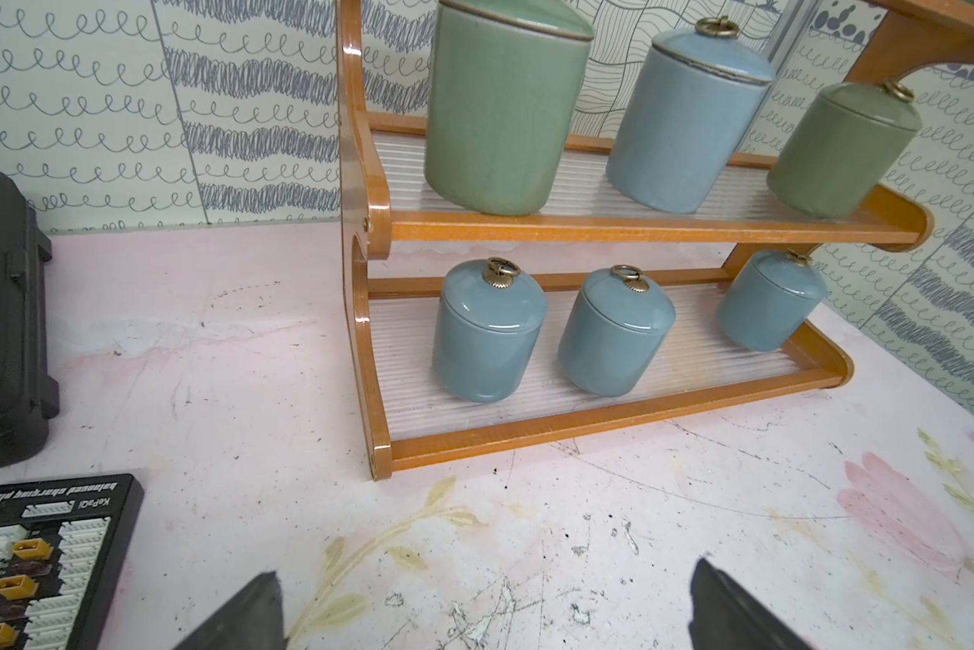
Question: left/right + up/down from the gripper's centerline to the black charging board near (6,598)
Options: right by 22.2 cm; up by 9.2 cm | right by 22.2 cm; down by 9.2 cm | left by 22.2 cm; down by 9.2 cm | left by 22.2 cm; up by 9.2 cm
Answer: left by 22.2 cm; down by 9.2 cm

Question: How far must I push the gripper forward so the fingertips line up with the black charging board near (6,598)?
Options: 6.4 cm | 3.8 cm | 2.2 cm
Answer: 6.4 cm

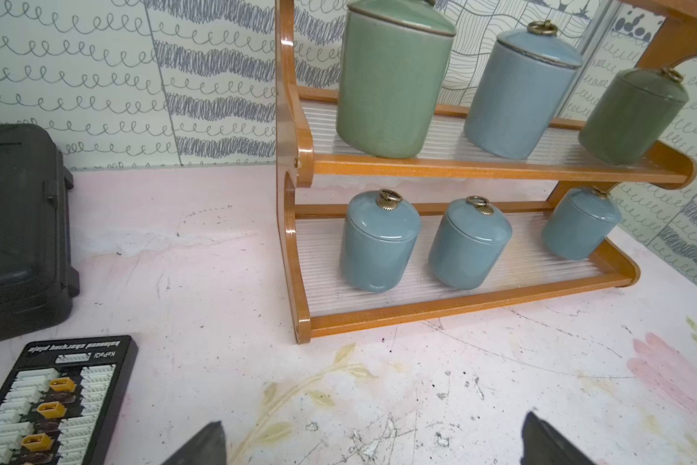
Question: How far must I push the gripper forward so the fingertips line up with the black connector board near (34,436)?
Options: 1.8 cm | 6.5 cm | 3.4 cm
Answer: 6.5 cm

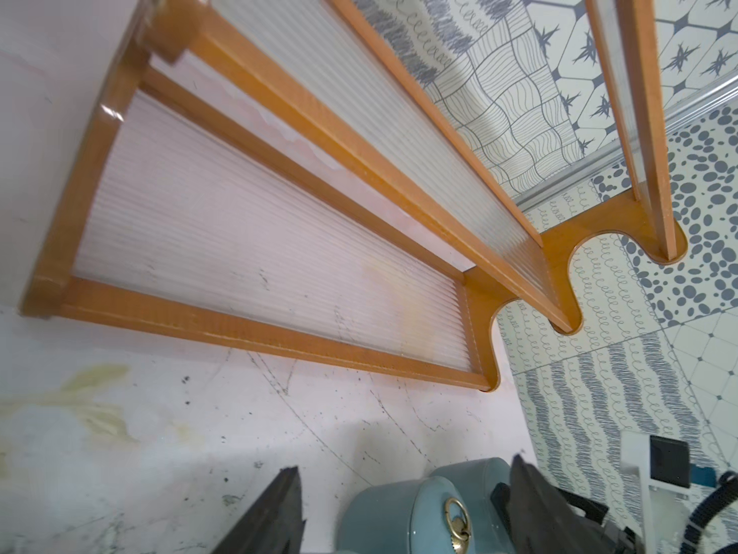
Question: How far must I push the gripper forward so the fingertips line up with the blue canister near (401,533)?
Options: 3.5 cm | 13.4 cm | 6.8 cm | 26.1 cm
Answer: 6.8 cm

